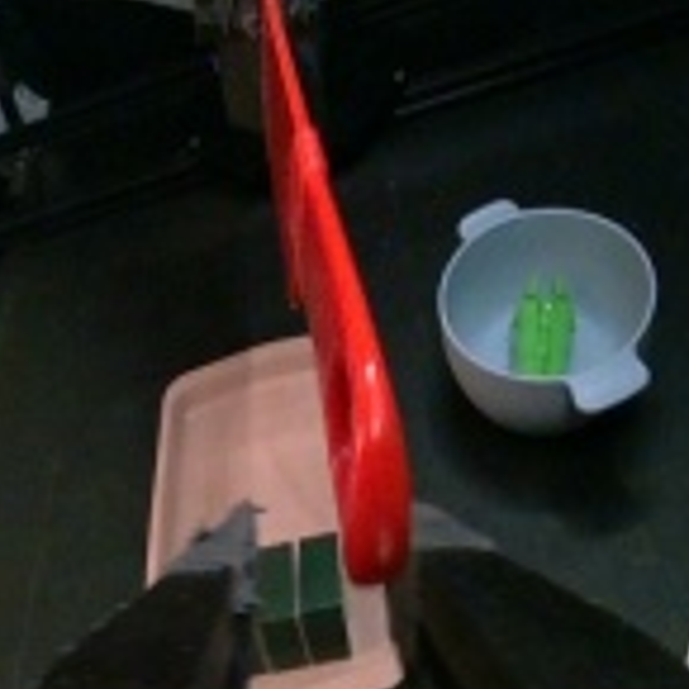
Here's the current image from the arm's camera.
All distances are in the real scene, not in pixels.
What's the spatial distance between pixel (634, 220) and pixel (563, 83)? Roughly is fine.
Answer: roughly 0.20 metres
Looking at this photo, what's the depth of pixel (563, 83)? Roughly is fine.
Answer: roughly 0.76 metres
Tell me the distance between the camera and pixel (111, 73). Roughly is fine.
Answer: roughly 0.89 metres
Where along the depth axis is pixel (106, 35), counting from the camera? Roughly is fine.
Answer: roughly 0.87 metres
